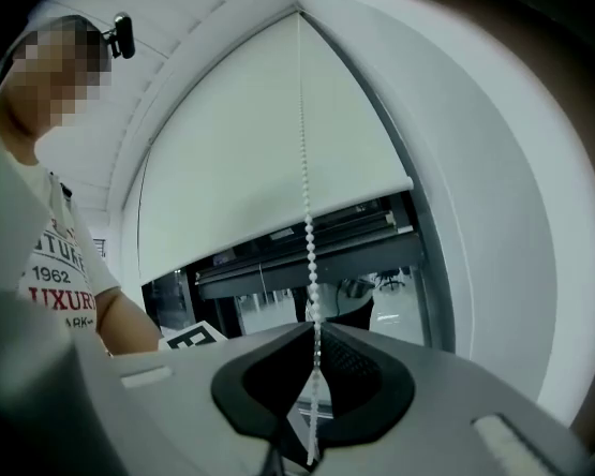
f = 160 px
Q: Next: point (234, 306) or point (195, 335), which is closer to the camera? Tell me briefly.
A: Point (195, 335) sits closer.
Q: Could you estimate how far the blind seen at (261, 155) is from the camera, in mm? No need to be exact. Tell me briefly.
A: 400 millimeters or so.
Q: Depth estimate for point (359, 254), please. Use mm. No need to be exact. Tell me briefly.
A: Around 354 millimeters.
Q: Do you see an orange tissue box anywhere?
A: No.
